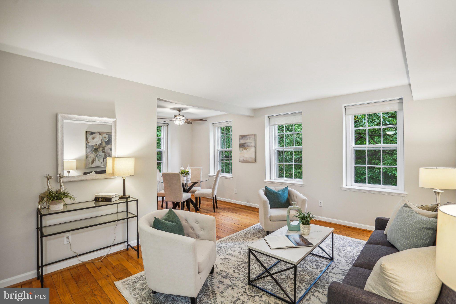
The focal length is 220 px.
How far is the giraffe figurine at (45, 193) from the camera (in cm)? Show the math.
Edge pixels: (49, 175), (41, 208)
Real size ~ 37.2 cm
Size in pixels = sqrt((49 - 41)**2 + (208 - 175)**2) = 34 px
Depth = focal length * real size / size in pixels = 220 * 37.2 / 34 = 240.7 cm
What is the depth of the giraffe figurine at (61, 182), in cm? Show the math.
Edge pixels: (61, 174), (60, 191)
Real size ~ 19.0 cm
Size in pixels = sqrt((61 - 60)**2 + (191 - 174)**2) = 17 px
Depth = focal length * real size / size in pixels = 220 * 19.0 / 17 = 245.9 cm
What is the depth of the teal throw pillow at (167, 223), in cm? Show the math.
Edge pixels: (152, 226), (182, 226)
Real size ~ 28.8 cm
Size in pixels = 182 - 152 = 30 px
Depth = focal length * real size / size in pixels = 220 * 28.8 / 30 = 211.2 cm
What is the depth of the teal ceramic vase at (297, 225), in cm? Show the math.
Edge pixels: (294, 201), (293, 230)
Real size ~ 33.6 cm
Size in pixels = sqrt((294 - 293)**2 + (230 - 201)**2) = 29 px
Depth = focal length * real size / size in pixels = 220 * 33.6 / 29 = 254.9 cm
